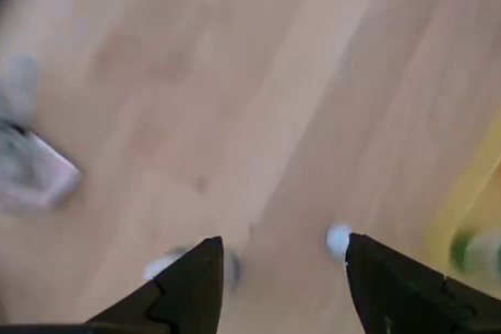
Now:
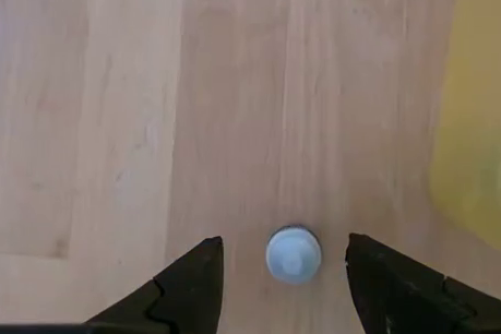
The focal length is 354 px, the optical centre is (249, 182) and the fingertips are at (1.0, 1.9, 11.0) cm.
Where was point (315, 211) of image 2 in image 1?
[358, 219]
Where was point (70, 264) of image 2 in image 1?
[203, 196]
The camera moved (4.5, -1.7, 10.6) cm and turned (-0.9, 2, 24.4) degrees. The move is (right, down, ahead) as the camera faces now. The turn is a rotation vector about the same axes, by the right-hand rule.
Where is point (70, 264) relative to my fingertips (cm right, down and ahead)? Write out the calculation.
Match in image 1: (203, 196)
Lens distortion: small
Corrected for the turn = (203, 196) rotated by (0.9, -2, -24.4) degrees = (200, 211)
Parallax in x = 200 - 70 = 130 px
Pixels from centre = 200 - 249 = -49 px
Depth = (focal length * move right - pixels from centre * move ahead) / parallax = (354 * 4.5 - (-49) * 10.6) / 130 = (1593 - (-519.4)) / 130 = 2112.4 / 130 = 16.2 cm
Right of the camera = (x - centre x) * depth / focal length = (70 - 249) * 16.2 / 354 = -8.2 cm
Down from the camera = (y - centre y) * depth / focal length = (264 - 182) * 16.2 / 354 = 3.8 cm
Offset = (right, down, depth) - fingertips = (-8.2, 3.8, 16.2) - (1.0, 1.9, 11.0) = (-9.2, 1.9, 5.2) cm
Would closing now pinch that exact spot? no
